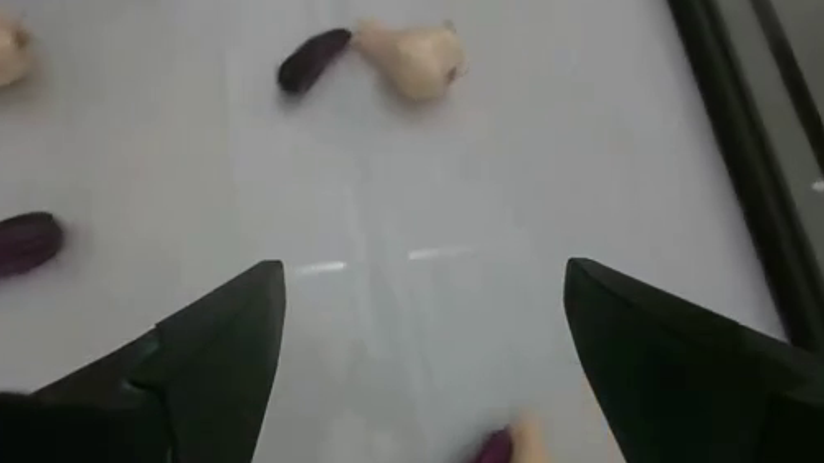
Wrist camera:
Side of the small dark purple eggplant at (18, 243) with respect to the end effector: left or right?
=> Pretty sure it's left.
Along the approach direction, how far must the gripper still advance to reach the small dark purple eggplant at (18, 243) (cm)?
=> 12.3cm in the pointing direction.
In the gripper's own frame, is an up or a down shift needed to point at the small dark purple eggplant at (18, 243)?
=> It's down.
